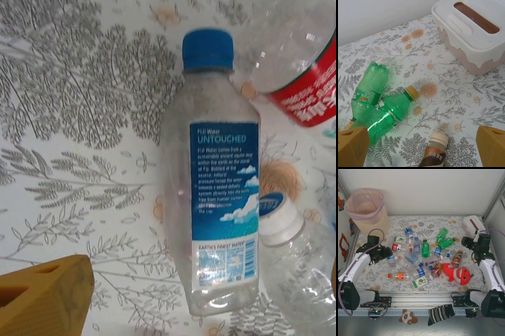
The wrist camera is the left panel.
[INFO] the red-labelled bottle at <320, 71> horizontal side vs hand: Right.
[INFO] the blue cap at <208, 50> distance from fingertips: 11.7 cm.
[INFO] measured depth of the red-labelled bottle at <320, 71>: 15.0 cm.
